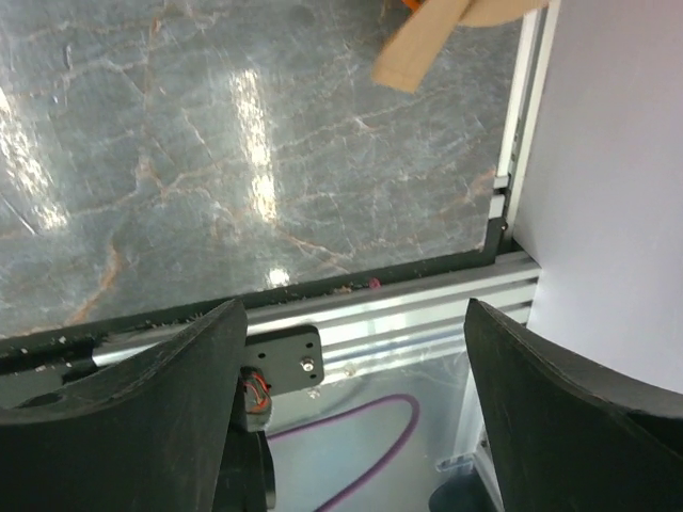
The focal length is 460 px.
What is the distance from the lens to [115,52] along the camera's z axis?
0.802ft

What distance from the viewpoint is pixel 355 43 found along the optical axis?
0.270 metres

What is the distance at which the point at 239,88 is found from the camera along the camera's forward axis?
0.269 meters

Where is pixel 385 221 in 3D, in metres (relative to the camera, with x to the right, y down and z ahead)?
(0.034, -0.026, 0.349)

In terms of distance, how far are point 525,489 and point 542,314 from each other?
1.210 ft

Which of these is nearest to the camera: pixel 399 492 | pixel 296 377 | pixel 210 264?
pixel 210 264

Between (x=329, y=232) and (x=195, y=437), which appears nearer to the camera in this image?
(x=195, y=437)

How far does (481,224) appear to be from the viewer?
0.373m

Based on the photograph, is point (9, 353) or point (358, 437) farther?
point (358, 437)

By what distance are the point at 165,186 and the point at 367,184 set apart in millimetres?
133

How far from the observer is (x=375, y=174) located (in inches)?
12.73

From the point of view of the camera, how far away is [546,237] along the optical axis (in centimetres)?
40.4

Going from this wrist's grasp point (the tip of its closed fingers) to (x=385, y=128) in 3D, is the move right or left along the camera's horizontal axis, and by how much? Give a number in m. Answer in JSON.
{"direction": "right", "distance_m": 0.025}

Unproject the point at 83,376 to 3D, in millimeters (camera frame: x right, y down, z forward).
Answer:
(-196, 91, 356)

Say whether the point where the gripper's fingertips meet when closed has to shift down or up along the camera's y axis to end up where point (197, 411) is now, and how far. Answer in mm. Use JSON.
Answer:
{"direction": "down", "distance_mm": 18}

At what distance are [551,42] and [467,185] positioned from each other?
0.406ft

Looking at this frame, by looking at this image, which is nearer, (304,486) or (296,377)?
(296,377)

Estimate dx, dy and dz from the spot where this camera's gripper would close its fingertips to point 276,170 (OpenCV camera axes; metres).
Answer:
(-0.046, -0.074, 0.154)

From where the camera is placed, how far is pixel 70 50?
23.9 cm

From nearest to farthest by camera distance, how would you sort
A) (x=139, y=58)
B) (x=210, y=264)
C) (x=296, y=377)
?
(x=139, y=58)
(x=210, y=264)
(x=296, y=377)

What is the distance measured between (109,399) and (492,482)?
23.84 inches

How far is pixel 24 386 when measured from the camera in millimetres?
351

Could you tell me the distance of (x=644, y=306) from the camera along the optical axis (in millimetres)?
307

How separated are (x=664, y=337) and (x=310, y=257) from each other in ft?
0.822

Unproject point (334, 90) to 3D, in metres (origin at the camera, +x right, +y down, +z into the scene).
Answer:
(-0.004, -0.102, 0.283)

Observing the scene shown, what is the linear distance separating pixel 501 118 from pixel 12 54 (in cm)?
29.1

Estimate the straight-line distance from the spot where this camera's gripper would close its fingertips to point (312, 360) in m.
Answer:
0.271
